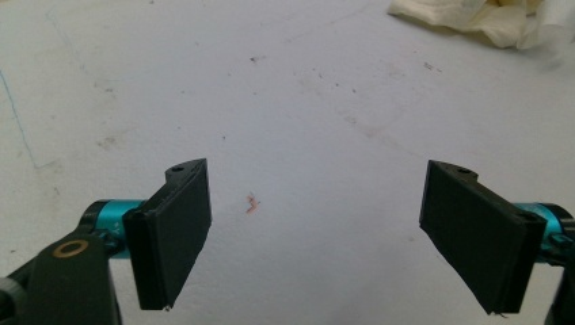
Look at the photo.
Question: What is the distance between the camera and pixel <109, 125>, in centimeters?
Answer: ~20.3 centimeters

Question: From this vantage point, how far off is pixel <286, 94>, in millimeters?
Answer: ~223 millimeters

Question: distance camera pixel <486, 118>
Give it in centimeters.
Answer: ~21.1 centimeters

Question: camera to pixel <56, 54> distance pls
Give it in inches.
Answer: ~9.9 inches

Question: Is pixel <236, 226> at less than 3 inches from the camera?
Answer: no

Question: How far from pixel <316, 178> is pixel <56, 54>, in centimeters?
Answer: ~25.2 centimeters

